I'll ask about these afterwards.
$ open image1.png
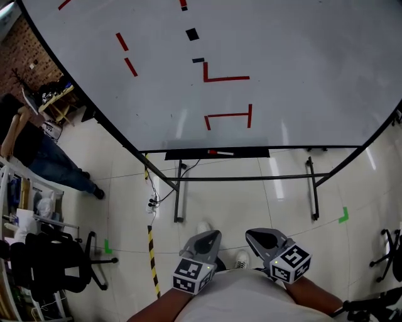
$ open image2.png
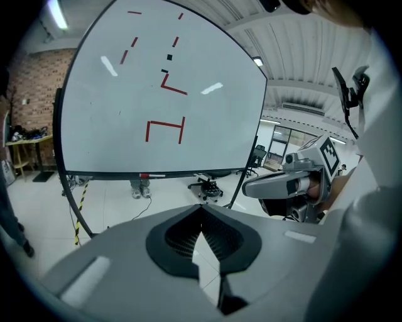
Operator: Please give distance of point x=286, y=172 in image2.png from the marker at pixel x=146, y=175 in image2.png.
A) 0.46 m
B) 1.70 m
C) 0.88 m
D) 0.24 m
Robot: A
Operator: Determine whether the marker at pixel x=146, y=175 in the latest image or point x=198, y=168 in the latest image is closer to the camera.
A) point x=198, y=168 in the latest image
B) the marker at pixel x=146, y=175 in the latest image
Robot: B
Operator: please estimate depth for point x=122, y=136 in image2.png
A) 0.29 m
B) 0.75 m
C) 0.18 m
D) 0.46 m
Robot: A
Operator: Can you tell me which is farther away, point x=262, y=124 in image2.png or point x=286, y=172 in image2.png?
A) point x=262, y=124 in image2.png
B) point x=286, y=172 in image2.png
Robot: A
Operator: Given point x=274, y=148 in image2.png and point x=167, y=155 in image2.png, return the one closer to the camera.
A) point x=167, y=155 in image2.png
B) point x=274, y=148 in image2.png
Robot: A
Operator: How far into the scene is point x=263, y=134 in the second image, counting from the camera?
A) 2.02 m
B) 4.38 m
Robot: B
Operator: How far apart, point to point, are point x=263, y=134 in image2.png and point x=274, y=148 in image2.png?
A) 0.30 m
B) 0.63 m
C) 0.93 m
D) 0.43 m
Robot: C
